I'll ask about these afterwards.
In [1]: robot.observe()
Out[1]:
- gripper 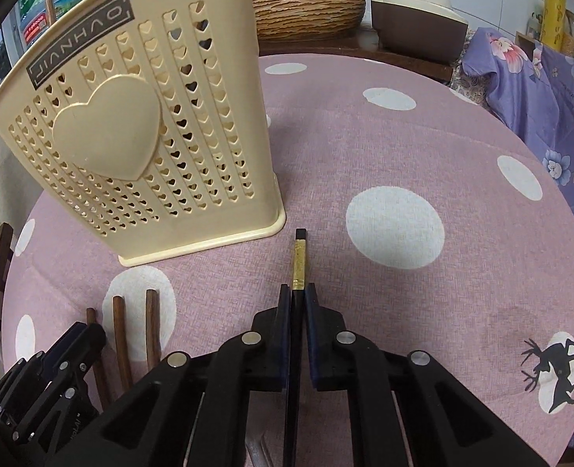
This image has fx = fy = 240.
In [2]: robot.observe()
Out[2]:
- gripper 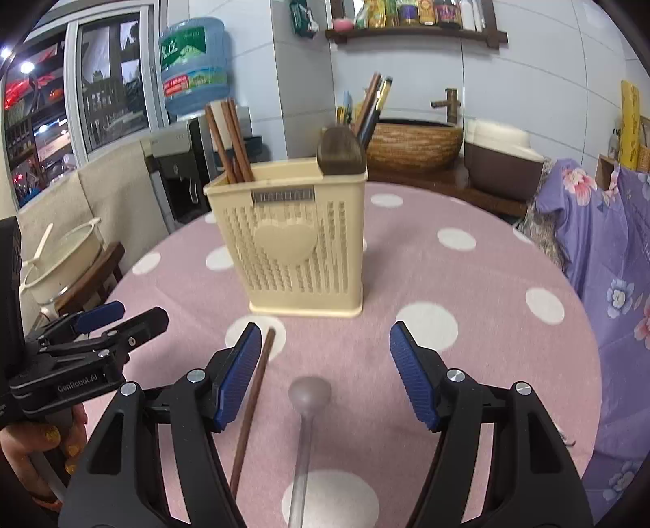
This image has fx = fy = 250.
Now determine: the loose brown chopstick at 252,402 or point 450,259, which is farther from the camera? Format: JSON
{"answer": "point 450,259"}
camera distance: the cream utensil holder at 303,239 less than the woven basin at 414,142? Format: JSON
{"answer": true}
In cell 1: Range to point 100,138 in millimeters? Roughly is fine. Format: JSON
{"answer_mm": 72}
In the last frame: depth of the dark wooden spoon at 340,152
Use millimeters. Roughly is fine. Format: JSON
{"answer_mm": 167}
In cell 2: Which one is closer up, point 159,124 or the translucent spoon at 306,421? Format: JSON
{"answer": "translucent spoon at 306,421"}
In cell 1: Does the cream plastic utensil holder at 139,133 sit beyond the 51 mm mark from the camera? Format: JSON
{"answer": true}
